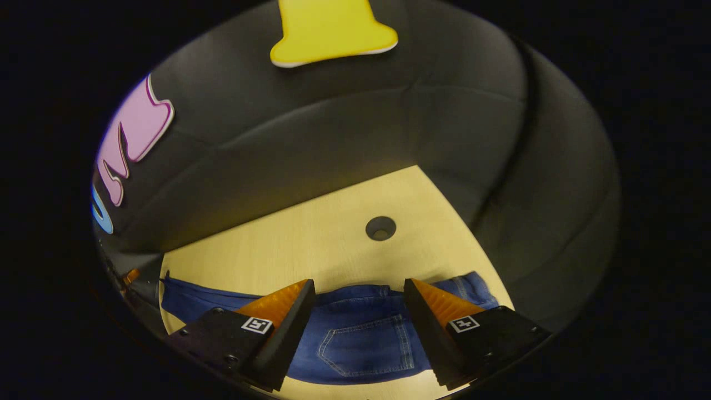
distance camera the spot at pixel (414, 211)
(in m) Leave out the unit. 0.295
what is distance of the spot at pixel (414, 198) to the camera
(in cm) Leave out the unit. 31.3
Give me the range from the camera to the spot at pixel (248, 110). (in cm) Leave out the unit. 15.8
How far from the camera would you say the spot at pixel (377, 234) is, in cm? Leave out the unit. 28.4
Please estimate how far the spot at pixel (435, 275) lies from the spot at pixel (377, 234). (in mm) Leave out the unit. 119
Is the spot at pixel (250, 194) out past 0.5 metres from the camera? no
